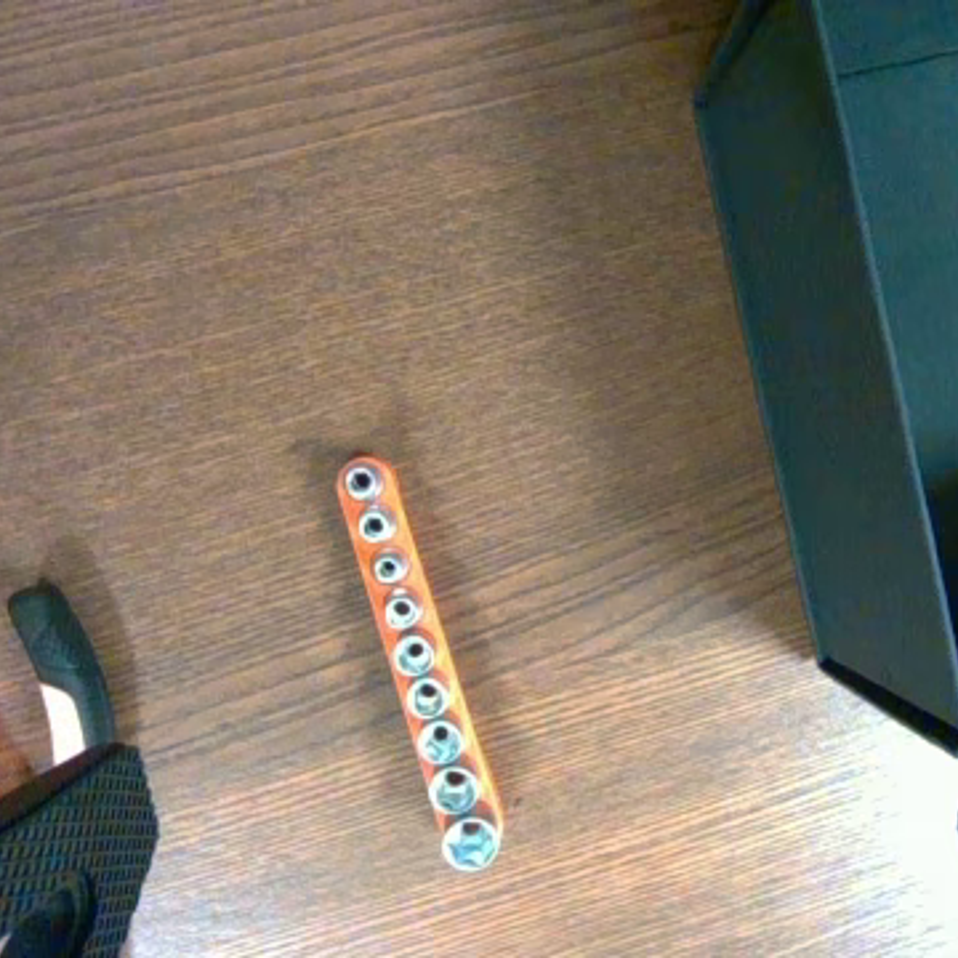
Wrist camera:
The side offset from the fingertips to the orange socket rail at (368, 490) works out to 0.054m to the left.
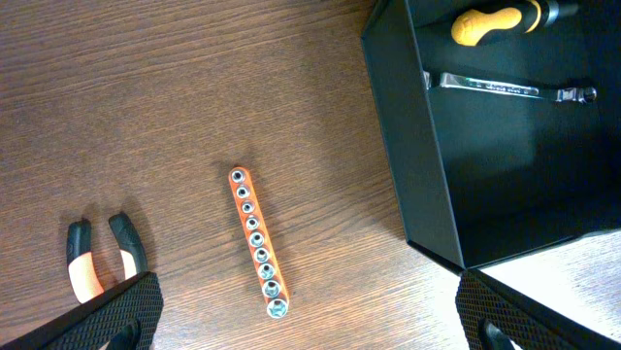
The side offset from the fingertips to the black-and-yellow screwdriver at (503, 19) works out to 0.148m to the right.
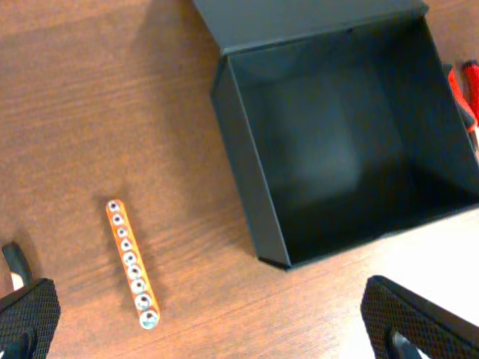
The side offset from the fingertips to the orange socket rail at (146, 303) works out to 0.059m to the left.
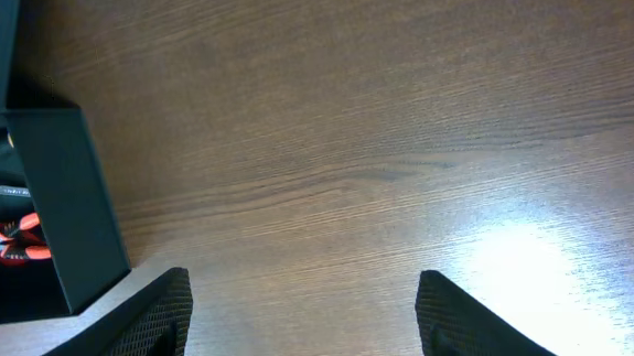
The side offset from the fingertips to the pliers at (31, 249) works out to 0.283m to the left.
